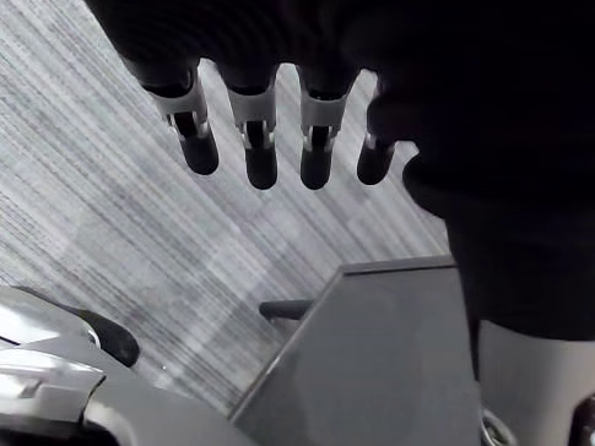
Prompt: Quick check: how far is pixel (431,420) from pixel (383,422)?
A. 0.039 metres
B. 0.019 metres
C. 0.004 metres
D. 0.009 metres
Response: A

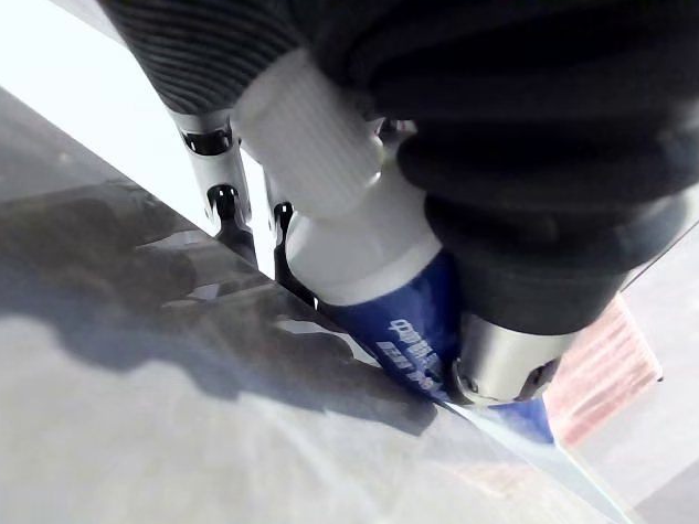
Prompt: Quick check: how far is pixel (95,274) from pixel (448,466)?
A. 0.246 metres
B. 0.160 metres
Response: B

